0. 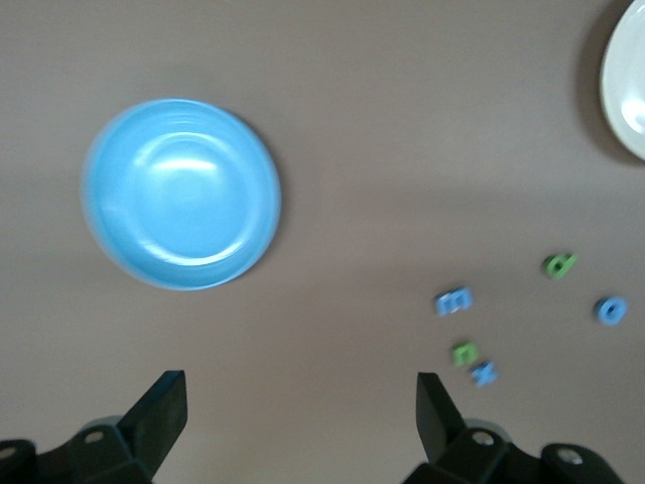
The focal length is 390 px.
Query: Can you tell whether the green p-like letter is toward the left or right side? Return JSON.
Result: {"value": "right"}
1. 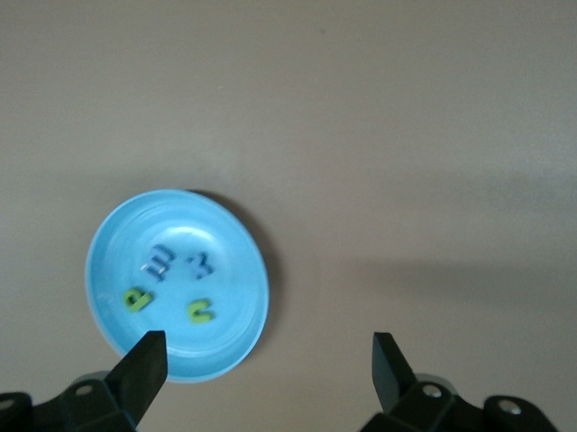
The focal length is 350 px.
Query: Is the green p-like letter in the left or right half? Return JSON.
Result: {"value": "left"}
